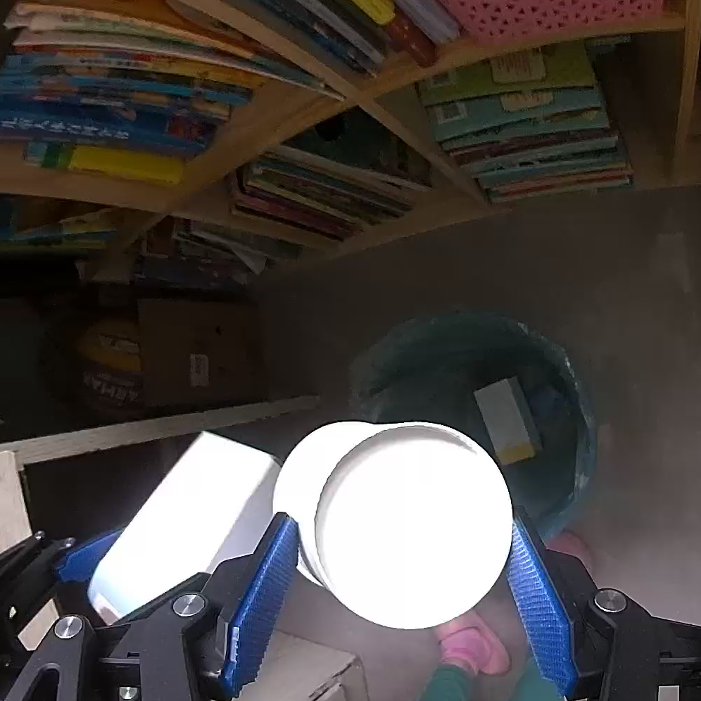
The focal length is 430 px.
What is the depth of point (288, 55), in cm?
22.7
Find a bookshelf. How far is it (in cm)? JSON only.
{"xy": [680, 162], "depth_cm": 40.3}
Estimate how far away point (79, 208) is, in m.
0.41
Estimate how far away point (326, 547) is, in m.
0.10
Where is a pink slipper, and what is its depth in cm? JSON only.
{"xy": [469, 645], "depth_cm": 63.9}
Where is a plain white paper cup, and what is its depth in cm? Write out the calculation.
Pixel: (414, 514)
Edges: (321, 491), (505, 560)
Span in the image = sqrt((505 - 321)^2 + (560 - 491)^2) = 197 px
True span ≈ 4.8 cm
Distance from the camera = focal length * true span / span in the image = 430 * 4.8 / 197 = 10.5 cm
